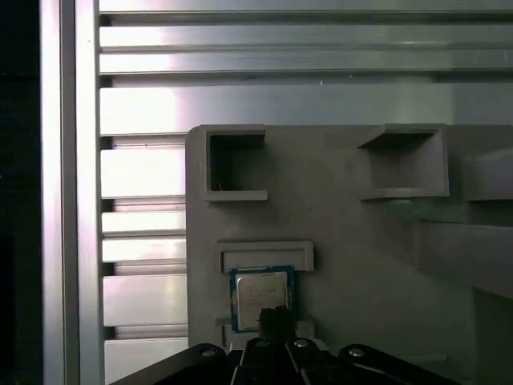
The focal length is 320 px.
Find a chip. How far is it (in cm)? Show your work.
Pixel: (257, 288)
Edges: (231, 300), (294, 297)
Size in the image = √((294 - 231)² + (300 - 297)²) = 63 px
Actual size ≈ 3.6 cm
Depth = focal length × actual size / size in the image = 320 × 3.6 / 63 = 18.3 cm
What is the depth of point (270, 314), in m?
0.155
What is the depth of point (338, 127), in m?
0.201
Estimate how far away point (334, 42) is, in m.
0.209
